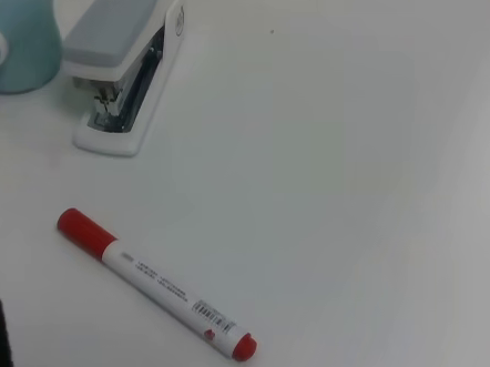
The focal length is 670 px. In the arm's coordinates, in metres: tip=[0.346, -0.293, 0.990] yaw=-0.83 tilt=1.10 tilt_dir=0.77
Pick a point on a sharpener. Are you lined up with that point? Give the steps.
Sharpener: at (1, 9)
Where the gripper would land if lowered straight down: below the picture
Error right in the picture ≈ -0.173 m
Error up in the picture ≈ 0.306 m
Picture right, in the arm's axes = (cos(yaw), sin(yaw)) = (cos(-0.83), sin(-0.83)) = (0.675, -0.738)
Picture up, in the arm's axes = (-sin(yaw), cos(yaw)) = (0.738, 0.675)
Move = error right · picture right + error up · picture up = -0.173 · (0.675, -0.738) + 0.306 · (0.738, 0.675) = (0.109, 0.334) m
Target = tip + move = (0.346, -0.293) + (0.109, 0.334) = (0.455, 0.041) m
Distance to move = √(0.109² + 0.334²) = 0.351 m
Lined up (within 0.02 m)? 0.351 ≥ 0.02, so no
